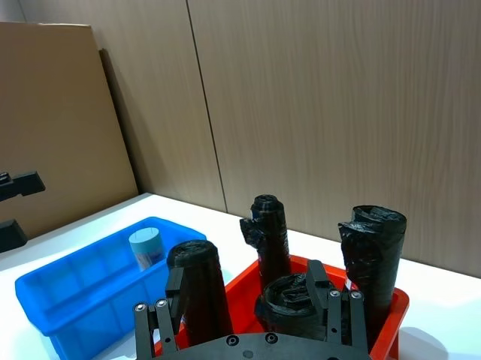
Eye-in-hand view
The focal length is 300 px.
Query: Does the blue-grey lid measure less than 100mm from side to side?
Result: yes
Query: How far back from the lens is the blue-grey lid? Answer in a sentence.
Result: Seen from the camera, the blue-grey lid lies at a depth of 470mm.
